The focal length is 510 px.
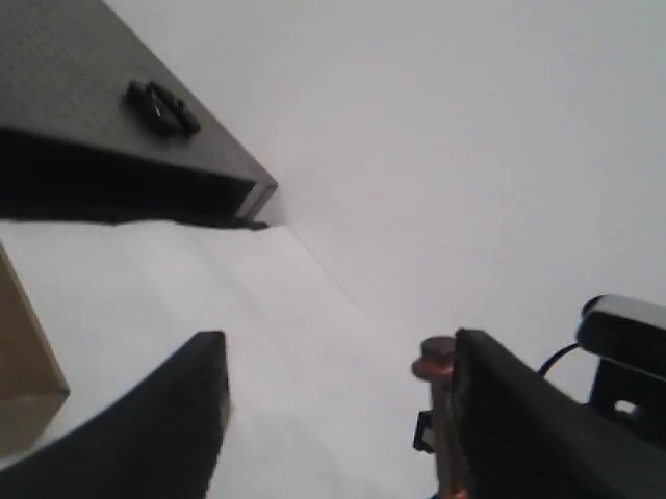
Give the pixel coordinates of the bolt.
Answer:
[437,373]

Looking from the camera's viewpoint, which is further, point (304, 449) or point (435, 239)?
point (435, 239)

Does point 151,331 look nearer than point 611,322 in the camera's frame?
No

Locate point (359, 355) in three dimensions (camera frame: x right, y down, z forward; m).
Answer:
(0.035, 0.177, 0.711)

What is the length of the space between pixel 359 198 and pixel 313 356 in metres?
0.30

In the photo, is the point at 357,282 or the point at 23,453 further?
the point at 357,282

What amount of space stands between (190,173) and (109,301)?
0.27 metres

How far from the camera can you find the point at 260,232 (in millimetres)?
825

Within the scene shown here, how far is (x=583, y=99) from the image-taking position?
68.3cm

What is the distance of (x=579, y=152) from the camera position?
0.69 meters

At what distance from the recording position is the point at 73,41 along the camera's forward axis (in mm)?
745

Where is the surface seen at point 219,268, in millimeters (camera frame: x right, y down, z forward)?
(-142, 51, 637)

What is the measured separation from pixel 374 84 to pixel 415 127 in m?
0.10

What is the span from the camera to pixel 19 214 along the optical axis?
1.578 ft

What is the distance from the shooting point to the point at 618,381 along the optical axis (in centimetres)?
24.3

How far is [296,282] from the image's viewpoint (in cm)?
76.4

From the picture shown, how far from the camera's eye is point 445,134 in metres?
0.77

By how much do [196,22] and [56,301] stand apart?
28.69 inches
